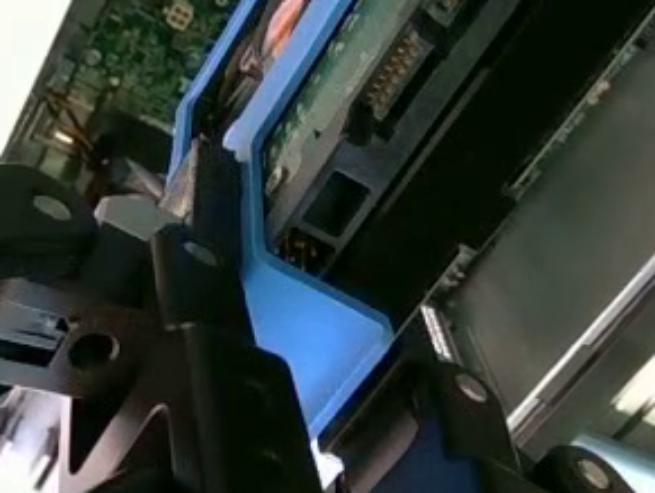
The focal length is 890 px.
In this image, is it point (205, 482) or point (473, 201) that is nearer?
point (205, 482)

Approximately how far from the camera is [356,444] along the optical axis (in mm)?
130

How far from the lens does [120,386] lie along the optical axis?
10.7 centimetres

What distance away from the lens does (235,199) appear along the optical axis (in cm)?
14.5

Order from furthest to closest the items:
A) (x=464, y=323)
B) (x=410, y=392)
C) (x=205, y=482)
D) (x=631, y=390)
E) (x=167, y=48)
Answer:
(x=631, y=390), (x=464, y=323), (x=167, y=48), (x=410, y=392), (x=205, y=482)

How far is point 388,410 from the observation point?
130 millimetres

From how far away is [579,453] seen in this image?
12.6 cm

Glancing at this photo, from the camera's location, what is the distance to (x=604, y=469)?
0.411ft

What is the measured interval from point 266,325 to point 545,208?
1.200 feet

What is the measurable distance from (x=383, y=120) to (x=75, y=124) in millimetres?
308

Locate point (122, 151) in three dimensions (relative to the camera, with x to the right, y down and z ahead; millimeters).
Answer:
(-89, -41, 383)

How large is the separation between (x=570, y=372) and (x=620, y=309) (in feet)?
0.105

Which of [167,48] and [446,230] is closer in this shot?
[446,230]

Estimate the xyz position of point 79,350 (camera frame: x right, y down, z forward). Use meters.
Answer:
(-0.030, 0.013, 0.106)

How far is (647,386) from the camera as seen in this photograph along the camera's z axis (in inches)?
23.35

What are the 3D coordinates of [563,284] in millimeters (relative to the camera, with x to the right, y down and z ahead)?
(103, 17, 407)

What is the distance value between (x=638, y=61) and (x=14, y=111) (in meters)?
0.312

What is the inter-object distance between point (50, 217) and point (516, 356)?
1.089 feet

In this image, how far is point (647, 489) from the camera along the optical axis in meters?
0.587

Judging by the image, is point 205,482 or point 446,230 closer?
point 205,482

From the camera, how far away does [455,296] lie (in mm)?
523

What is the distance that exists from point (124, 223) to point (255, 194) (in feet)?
0.106

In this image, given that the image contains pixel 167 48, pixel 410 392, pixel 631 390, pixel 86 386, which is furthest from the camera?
pixel 631 390
